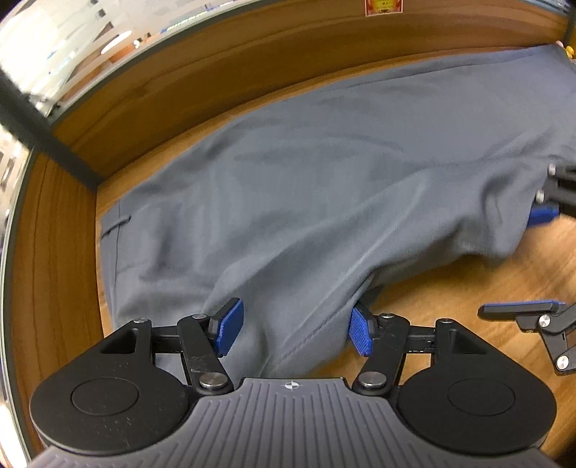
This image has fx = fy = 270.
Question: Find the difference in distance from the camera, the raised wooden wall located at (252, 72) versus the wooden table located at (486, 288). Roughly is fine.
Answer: The raised wooden wall located at (252, 72) is 8 cm farther back.

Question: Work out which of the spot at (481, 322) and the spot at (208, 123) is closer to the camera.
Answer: The spot at (481, 322) is closer to the camera.

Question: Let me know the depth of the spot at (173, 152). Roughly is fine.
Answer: 30 cm from the camera.

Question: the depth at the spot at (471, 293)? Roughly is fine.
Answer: It's 19 cm away.

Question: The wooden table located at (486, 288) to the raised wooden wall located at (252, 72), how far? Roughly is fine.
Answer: Roughly 33 cm.

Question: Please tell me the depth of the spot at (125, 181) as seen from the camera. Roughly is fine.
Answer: Looks like 30 cm.

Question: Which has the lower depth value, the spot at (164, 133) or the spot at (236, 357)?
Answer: The spot at (236, 357) is closest.

